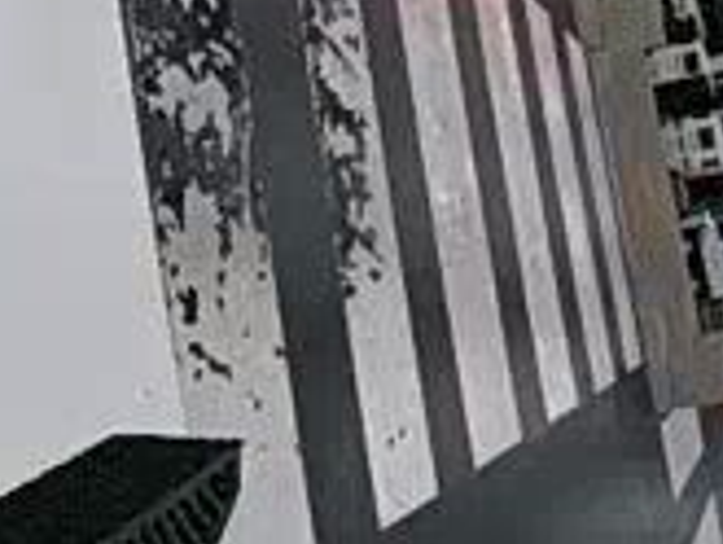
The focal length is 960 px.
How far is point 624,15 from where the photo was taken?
6452mm

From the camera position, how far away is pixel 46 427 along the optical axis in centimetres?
63.0

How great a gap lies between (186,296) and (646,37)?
5.295 meters

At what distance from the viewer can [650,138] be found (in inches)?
286.24

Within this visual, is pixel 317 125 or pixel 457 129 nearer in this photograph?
pixel 317 125

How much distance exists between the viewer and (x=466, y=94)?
3.909m

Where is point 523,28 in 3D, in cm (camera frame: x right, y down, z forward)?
(86.4, -130.7, 498.8)

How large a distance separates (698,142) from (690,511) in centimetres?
356.5

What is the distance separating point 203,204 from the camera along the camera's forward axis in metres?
2.160

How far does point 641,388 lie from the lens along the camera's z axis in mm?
6068

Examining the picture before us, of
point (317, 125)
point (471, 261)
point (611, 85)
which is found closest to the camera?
point (317, 125)

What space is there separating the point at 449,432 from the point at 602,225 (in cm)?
316.9

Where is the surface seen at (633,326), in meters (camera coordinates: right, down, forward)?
(1.817, 0.376, 6.226)

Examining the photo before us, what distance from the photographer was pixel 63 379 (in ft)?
2.133

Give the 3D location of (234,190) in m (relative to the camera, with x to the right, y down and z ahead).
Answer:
(-0.272, -0.188, 2.271)

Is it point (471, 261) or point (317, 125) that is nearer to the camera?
point (317, 125)

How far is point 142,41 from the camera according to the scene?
2050 mm

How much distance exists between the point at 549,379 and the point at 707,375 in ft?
8.718

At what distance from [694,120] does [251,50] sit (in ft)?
23.363

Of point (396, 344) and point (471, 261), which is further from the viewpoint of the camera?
point (471, 261)

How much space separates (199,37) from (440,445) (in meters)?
1.475

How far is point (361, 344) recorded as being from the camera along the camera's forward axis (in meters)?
2.705

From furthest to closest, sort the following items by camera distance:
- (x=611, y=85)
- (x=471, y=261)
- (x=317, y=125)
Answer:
1. (x=611, y=85)
2. (x=471, y=261)
3. (x=317, y=125)
